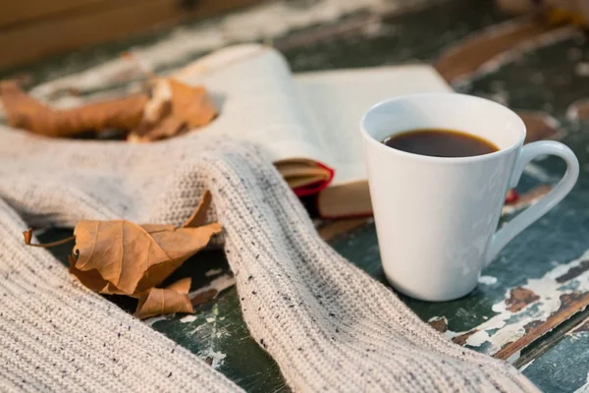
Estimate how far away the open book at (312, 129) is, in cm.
60.0
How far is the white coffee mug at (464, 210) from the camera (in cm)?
39.7
